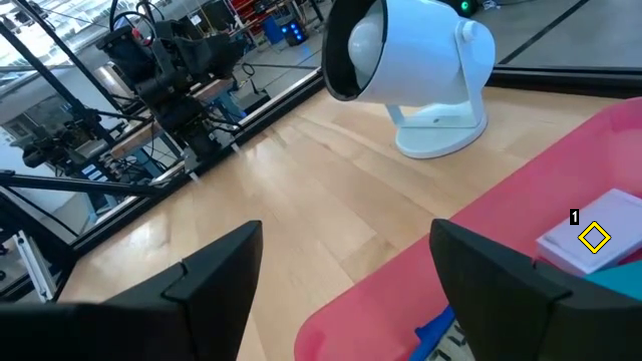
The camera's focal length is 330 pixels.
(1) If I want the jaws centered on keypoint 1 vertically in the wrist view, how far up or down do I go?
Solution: 4.4cm down
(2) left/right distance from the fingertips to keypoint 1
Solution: 15.2cm right
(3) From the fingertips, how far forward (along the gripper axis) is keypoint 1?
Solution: 7.2cm
